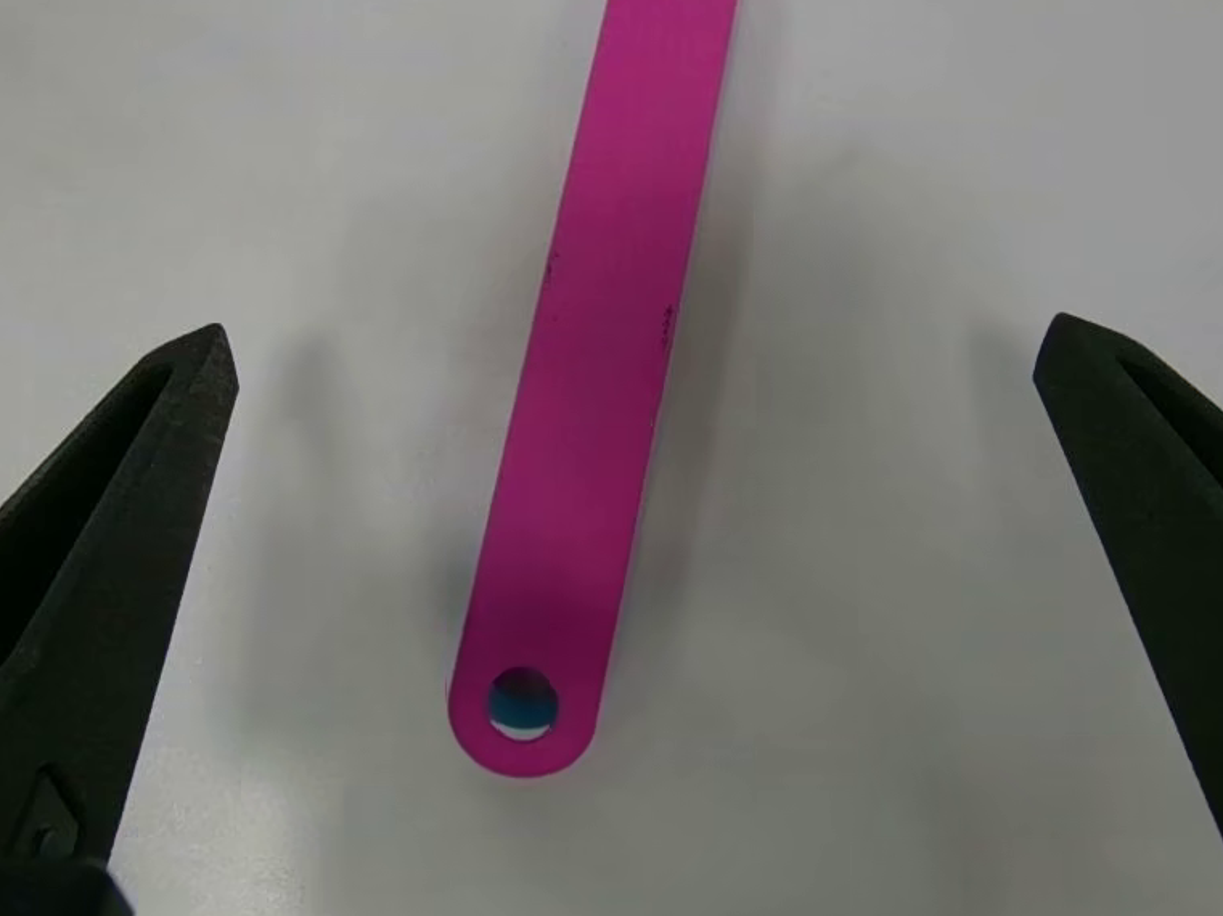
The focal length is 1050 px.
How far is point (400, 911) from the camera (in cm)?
14.1
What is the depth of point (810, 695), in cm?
15.1
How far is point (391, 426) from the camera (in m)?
0.157
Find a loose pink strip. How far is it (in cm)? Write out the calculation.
Location: (597, 338)
Edge pixels: (531, 331), (671, 359)
Size in pixels = sqrt((671 - 531)**2 + (359 - 331)**2) = 143 px
Real size ~ 2.0 cm
Depth = focal length * real size / size in pixels = 1050 * 2.0 / 143 = 14.7 cm
